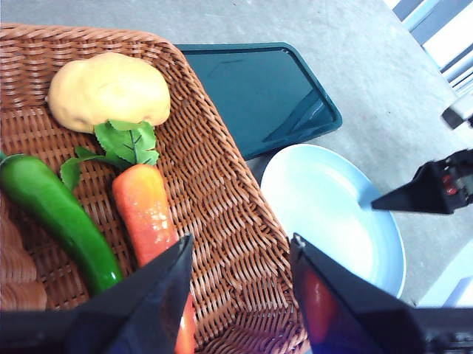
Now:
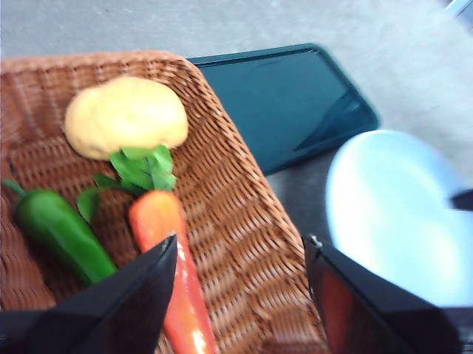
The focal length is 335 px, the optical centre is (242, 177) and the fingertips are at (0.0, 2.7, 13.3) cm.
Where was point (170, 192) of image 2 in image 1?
[153, 166]
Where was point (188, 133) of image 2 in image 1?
[169, 113]
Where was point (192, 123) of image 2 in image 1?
[173, 105]
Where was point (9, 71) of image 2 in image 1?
out of view
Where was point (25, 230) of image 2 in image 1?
[7, 193]
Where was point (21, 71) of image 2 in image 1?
[5, 37]
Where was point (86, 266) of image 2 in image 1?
[71, 231]
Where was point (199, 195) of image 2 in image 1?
[177, 174]
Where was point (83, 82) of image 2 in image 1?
[66, 55]
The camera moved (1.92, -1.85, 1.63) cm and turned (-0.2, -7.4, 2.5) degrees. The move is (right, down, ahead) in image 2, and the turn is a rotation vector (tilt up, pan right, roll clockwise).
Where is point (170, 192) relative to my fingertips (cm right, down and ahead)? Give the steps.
Same point in image 1: (153, 166)
Lens distortion: small
With the camera's turn undone = (153, 166) rotated by (0.2, 7.4, -2.5) degrees = (198, 168)
Shift in x = 198 - 170 = 28 px
Pixels from centre = 198 - 242 = -44 px
Depth = (focal length · move right - pixels from centre · move ahead) / shift = (335 · 1.92 - (-44) · 1.63) / 28 = (643.2 - (-71.72)) / 28 = 714.92 / 28 = 25.5 cm
Right of the camera = (x - centre x) · depth / focal length = (170 - 242) · 25.5 / 335 = -5.5 cm
Down from the camera = (y - centre y) · depth / focal length = (192 - 177) · 25.5 / 335 = 1.1 cm
From the fingertips = (right, down, depth) - fingertips = (-5.5, 1.1, 25.5) - (0.0, 2.7, 13.3) = (-5.5, -1.6, 12.2) cm
Between the fingers? no
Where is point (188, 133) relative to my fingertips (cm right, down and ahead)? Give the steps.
Same point in image 1: (169, 113)
Lens distortion: small
With the camera's turn undone = (169, 113) rotated by (0.2, 7.4, -2.5) degrees = (211, 115)
Shift in x = 211 - 188 = 23 px
Pixels from centre = 211 - 242 = -31 px
Depth = (focal length · move right - pixels from centre · move ahead) / shift = (335 · 1.92 - (-31) · 1.63) / 23 = (643.2 - (-50.53)) / 23 = 693.73 / 23 = 30.2 cm
Right of the camera = (x - centre x) · depth / focal length = (188 - 242) · 30.2 / 335 = -4.9 cm
Down from the camera = (y - centre y) · depth / focal length = (133 - 177) · 30.2 / 335 = -4.0 cm
From the fingertips = (right, down, depth) - fingertips = (-4.9, -4.0, 30.2) - (0.0, 2.7, 13.3) = (-4.9, -6.7, 16.9) cm
Between the fingers? no
